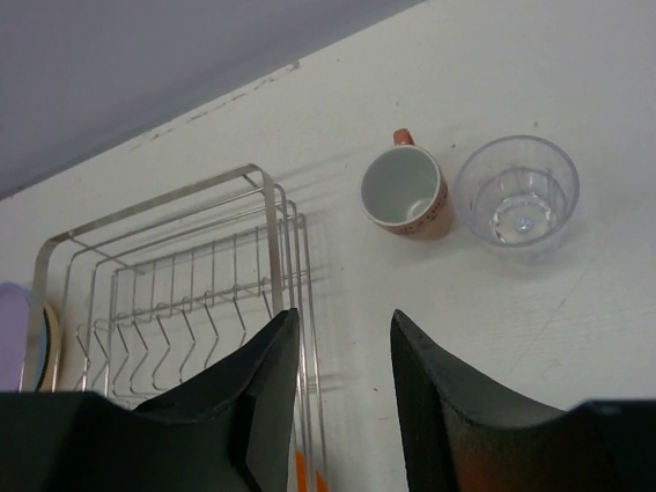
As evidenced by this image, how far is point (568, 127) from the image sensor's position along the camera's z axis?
390 mm

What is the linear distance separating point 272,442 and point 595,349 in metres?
0.327

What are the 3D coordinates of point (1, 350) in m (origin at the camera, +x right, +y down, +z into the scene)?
(-0.443, 0.142, 0.627)

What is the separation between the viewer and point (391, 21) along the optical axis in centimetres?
51.1

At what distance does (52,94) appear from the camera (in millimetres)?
622

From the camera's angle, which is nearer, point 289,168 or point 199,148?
point 289,168

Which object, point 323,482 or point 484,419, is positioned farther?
point 323,482

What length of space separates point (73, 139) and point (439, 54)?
1.863 ft

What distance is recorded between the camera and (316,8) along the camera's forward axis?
54.0 cm

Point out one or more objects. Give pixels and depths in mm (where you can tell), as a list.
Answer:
- glass (518,192)
- mug (404,192): 410 mm

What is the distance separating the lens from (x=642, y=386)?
12.49 inches

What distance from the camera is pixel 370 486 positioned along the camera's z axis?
388mm

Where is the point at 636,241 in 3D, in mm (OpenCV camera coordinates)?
(241, -4, 343)

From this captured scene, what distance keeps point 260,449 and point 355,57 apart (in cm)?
50.7

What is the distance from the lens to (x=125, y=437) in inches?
1.65

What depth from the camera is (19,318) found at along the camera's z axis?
0.625 m

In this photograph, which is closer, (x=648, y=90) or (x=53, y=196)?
(x=648, y=90)

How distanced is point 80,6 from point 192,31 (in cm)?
11.8
